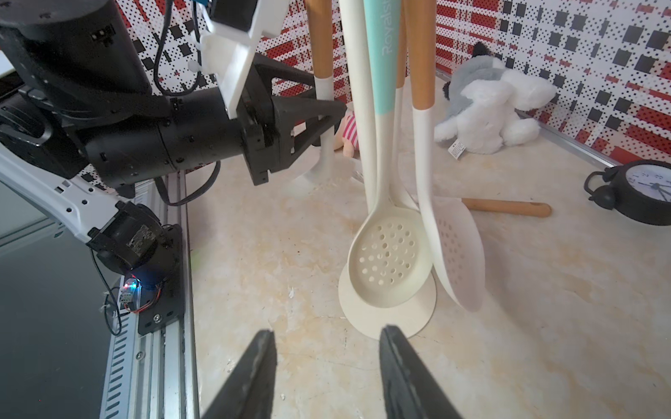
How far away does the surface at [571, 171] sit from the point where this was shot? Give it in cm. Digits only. 50.5
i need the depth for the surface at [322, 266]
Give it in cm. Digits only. 47.8
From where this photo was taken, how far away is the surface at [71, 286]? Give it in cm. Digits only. 54.6
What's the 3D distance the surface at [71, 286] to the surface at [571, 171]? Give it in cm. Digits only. 95.0
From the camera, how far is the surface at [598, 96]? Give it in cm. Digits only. 51.1
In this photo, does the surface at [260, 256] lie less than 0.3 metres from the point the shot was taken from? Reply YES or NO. NO
